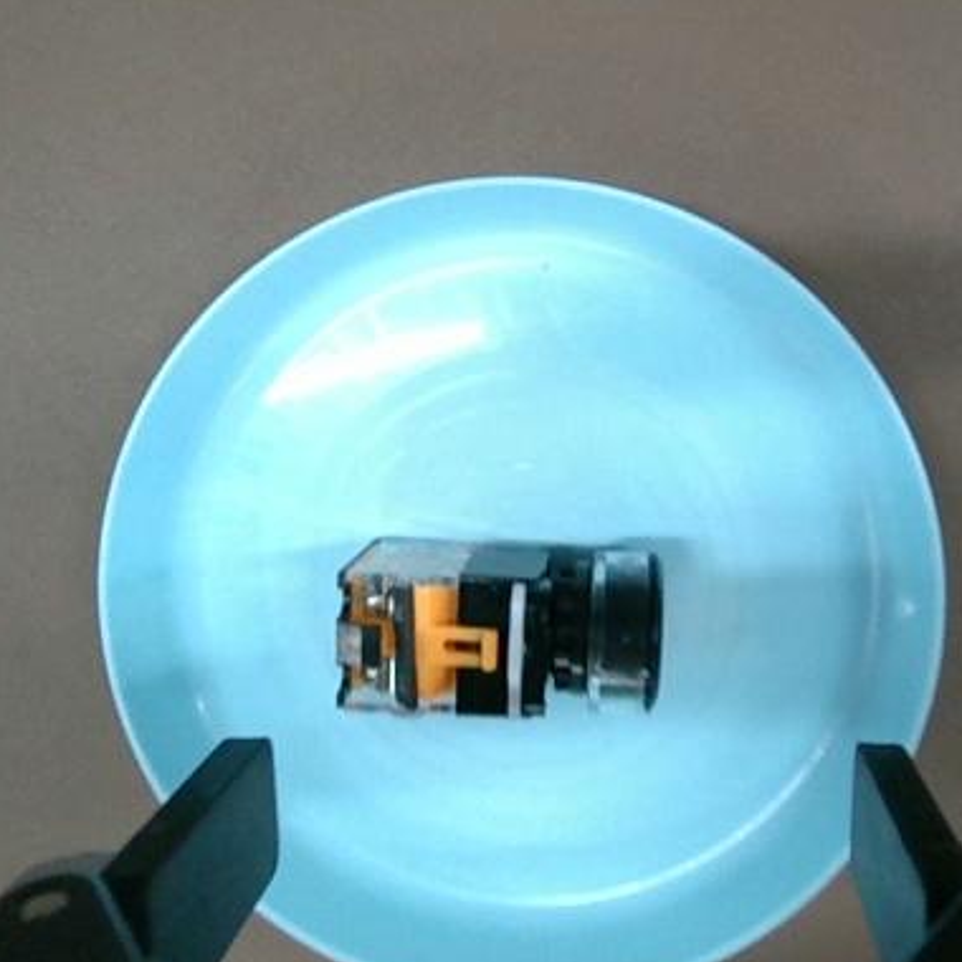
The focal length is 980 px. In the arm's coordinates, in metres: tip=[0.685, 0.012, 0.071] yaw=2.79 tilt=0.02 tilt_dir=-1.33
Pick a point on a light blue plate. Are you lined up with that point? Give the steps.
Light blue plate: at (479, 358)
Spot straight below the gripper: (580, 704)
Gap right in the image ≈ -0.022 m
Gap up in the image ≈ 0.074 m
Image right, in the arm's axes = (cos(yaw), sin(yaw)) = (cos(2.79), sin(2.79)) = (-0.939, 0.344)
Image up, in the arm's axes = (-sin(yaw), cos(yaw)) = (-0.344, -0.939)
Move = gap right · image right + gap up · image up = -0.022 · (-0.939, 0.344) + 0.074 · (-0.344, -0.939) = (-0.005, -0.077) m
Goal = tip + move = (0.685, 0.012) + (-0.005, -0.077) = (0.680, -0.065) m
Distance to move = √((-0.005)² + (-0.077)²) = 0.077 m
Lined up (within 0.02 m)? 0.077 ≥ 0.02, so no
